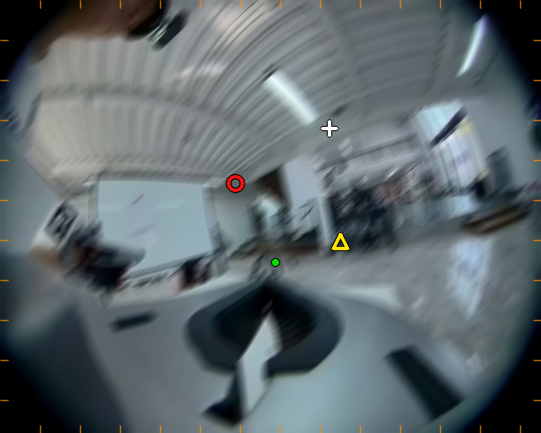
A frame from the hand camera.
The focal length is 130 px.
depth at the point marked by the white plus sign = 2.57 meters
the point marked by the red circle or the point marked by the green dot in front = the point marked by the green dot
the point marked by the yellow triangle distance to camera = 2.69 meters
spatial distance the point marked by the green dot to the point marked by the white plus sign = 3.28 meters
